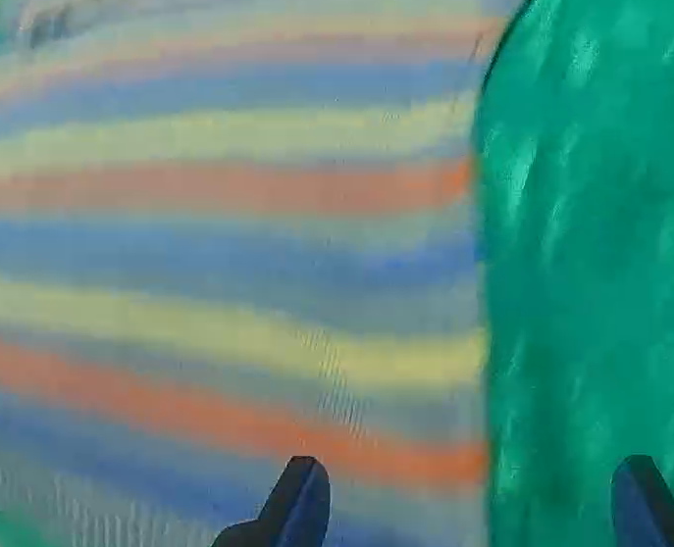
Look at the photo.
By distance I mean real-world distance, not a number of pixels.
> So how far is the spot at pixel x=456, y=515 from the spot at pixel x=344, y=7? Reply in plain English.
Roughly 23.5 cm in a straight line.
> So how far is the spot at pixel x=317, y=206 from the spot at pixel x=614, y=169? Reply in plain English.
Roughly 10.4 cm in a straight line.
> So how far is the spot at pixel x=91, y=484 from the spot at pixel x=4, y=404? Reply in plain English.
Roughly 5.9 cm in a straight line.
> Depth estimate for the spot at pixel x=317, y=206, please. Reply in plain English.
I'd estimate 20.7 cm.
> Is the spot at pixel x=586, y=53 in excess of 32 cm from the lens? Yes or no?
No
